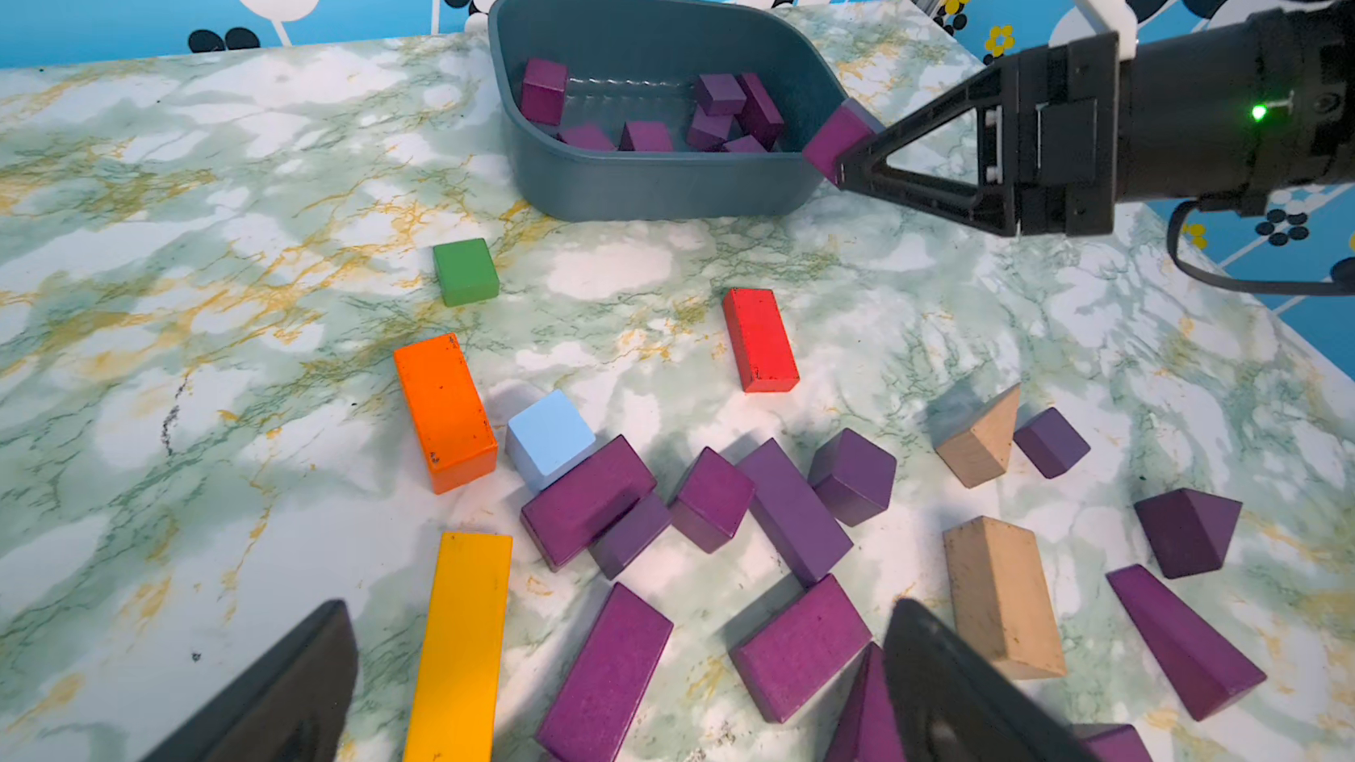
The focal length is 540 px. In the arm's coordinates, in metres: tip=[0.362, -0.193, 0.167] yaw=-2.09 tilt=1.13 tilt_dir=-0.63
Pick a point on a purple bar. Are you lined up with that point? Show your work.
Purple bar: at (604, 682)
Spot straight below the gripper: (526, 700)
Error right in the picture ≈ 0.028 m
Error up in the picture ≈ 0.005 m
Picture right, in the arm's axes = (cos(yaw), sin(yaw)) = (cos(-2.09), sin(-2.09)) = (-0.496, -0.868)
Picture up, in the arm's axes = (-sin(yaw), cos(yaw)) = (0.868, -0.496)
Move = error right × picture right + error up × picture up = 0.028 × (-0.496, -0.868) + 0.005 × (0.868, -0.496) = (-0.010, -0.027) m
New position = tip + move = (0.362, -0.193) + (-0.010, -0.027) = (0.352, -0.220) m
Distance to move = √((-0.010)² + (-0.027)²) = 0.029 m
Lined up (within 0.02 m)? 0.029 ≥ 0.02, so no
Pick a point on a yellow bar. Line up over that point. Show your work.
Yellow bar: at (457, 686)
Spot straight below the gripper: (526, 700)
Error right in the picture ≈ -0.027 m
Error up in the picture ≈ 0.003 m
Picture right, in the arm's axes = (cos(yaw), sin(yaw)) = (cos(-2.09), sin(-2.09)) = (-0.496, -0.868)
Picture up, in the arm's axes = (-sin(yaw), cos(yaw)) = (0.868, -0.496)
Move = error right × picture right + error up × picture up = -0.027 × (-0.496, -0.868) + 0.003 × (0.868, -0.496) = (0.016, 0.022) m
New position = tip + move = (0.362, -0.193) + (0.016, 0.022) = (0.378, -0.171) m
Distance to move = √(0.016² + 0.022²) = 0.027 m
Lined up already (within 0.02 m)? 0.027 ≥ 0.02, so no
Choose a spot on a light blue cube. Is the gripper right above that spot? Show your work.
Light blue cube: at (549, 437)
Spot straight below the gripper: (526, 700)
Error right in the picture ≈ 0.000 m
Error up in the picture ≈ 0.091 m
Picture right, in the arm's axes = (cos(yaw), sin(yaw)) = (cos(-2.09), sin(-2.09)) = (-0.496, -0.868)
Picture up, in the arm's axes = (-sin(yaw), cos(yaw)) = (0.868, -0.496)
Move = error right × picture right + error up × picture up = 0.000 × (-0.496, -0.868) + 0.091 × (0.868, -0.496) = (0.079, -0.045) m
New position = tip + move = (0.362, -0.193) + (0.079, -0.045) = (0.441, -0.238) m
Distance to move = √(0.079² + (-0.045)²) = 0.091 m
Lined up (within 0.02 m)? 0.091 ≥ 0.02, so no
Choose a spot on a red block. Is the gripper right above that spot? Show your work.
Red block: at (758, 338)
Spot straight below the gripper: (526, 700)
Error right in the picture ≈ 0.120 m
Error up in the picture ≈ 0.167 m
Picture right, in the arm's axes = (cos(yaw), sin(yaw)) = (cos(-2.09), sin(-2.09)) = (-0.496, -0.868)
Picture up, in the arm's axes = (-sin(yaw), cos(yaw)) = (0.868, -0.496)
Move = error right × picture right + error up × picture up = 0.120 × (-0.496, -0.868) + 0.167 × (0.868, -0.496) = (0.085, -0.187) m
New position = tip + move = (0.362, -0.193) + (0.085, -0.187) = (0.447, -0.380) m
Distance to move = √(0.085² + (-0.187)²) = 0.205 m
Lined up (within 0.02 m)? 0.205 ≥ 0.02, so no
